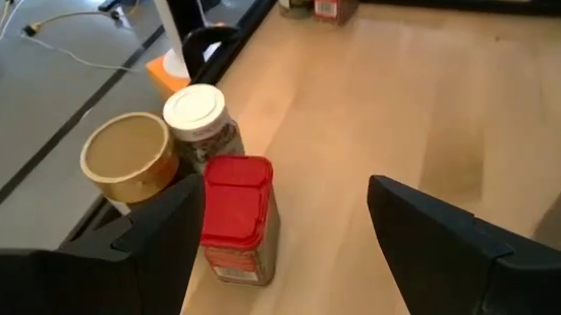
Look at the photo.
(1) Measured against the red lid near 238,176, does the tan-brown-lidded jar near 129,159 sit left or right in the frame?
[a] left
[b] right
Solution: a
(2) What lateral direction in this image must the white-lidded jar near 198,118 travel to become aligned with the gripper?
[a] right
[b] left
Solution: a
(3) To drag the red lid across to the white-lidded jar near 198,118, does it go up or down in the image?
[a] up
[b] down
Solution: a
